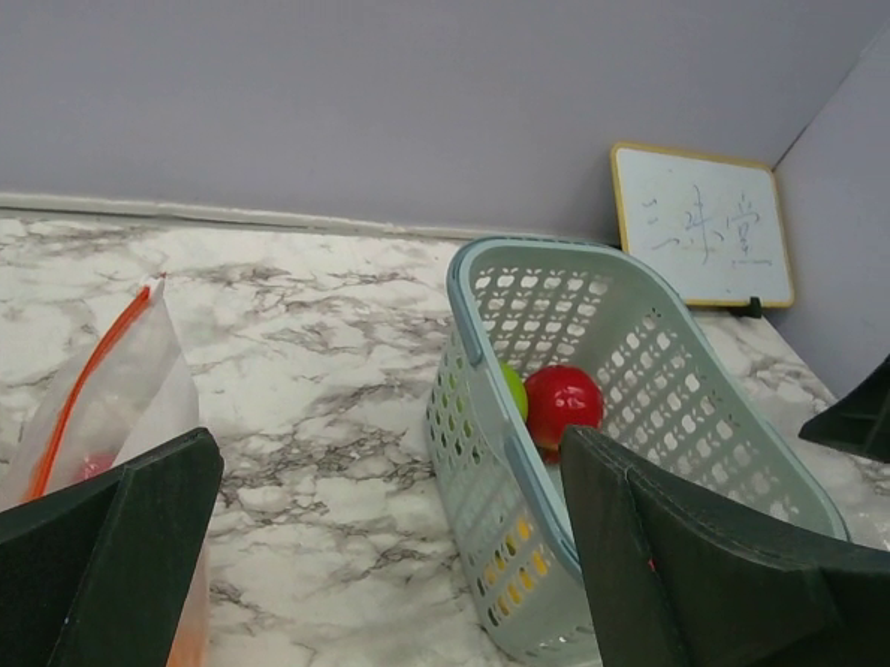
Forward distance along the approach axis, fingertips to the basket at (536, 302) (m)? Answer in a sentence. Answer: It's 0.278 m.
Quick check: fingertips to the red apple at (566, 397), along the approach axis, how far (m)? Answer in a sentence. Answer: The red apple at (566, 397) is 0.214 m ahead.
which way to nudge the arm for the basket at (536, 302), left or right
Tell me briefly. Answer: Right!
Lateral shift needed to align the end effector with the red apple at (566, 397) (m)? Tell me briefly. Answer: Something like 0.134 m right.
